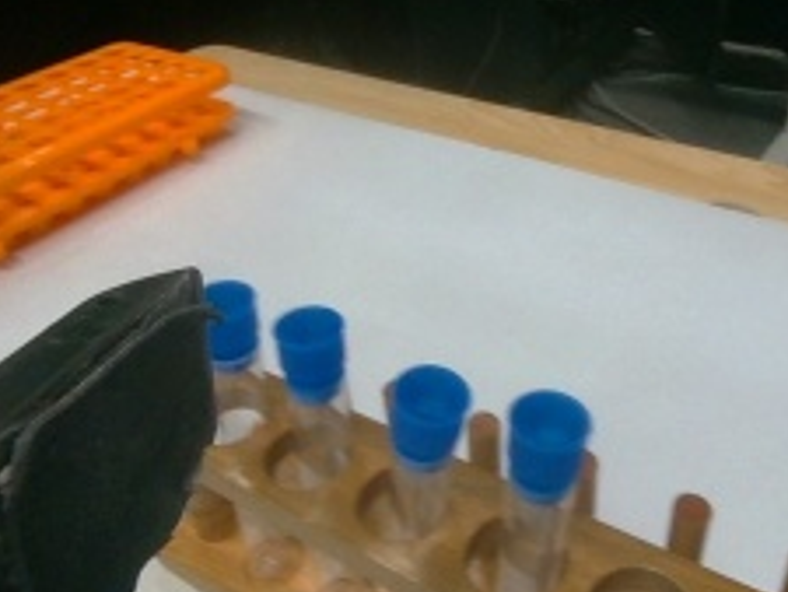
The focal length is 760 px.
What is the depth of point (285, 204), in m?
0.458
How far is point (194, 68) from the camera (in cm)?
52.1
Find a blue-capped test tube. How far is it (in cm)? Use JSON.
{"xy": [548, 415], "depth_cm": 15.3}
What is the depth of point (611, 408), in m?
0.315
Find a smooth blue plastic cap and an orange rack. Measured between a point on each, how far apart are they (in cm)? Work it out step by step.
Smooth blue plastic cap: at (309, 327), depth: about 17.6 cm
Orange rack: at (5, 162), depth: about 41.8 cm
Difference across the image: about 23.7 cm
Depth difference = 41.8 - 17.6 = 24.2 cm
Distance = sqrt(difference across the image^2 + depth difference^2) = sqrt(23.7^2 + 24.2^2) = 33.9 cm
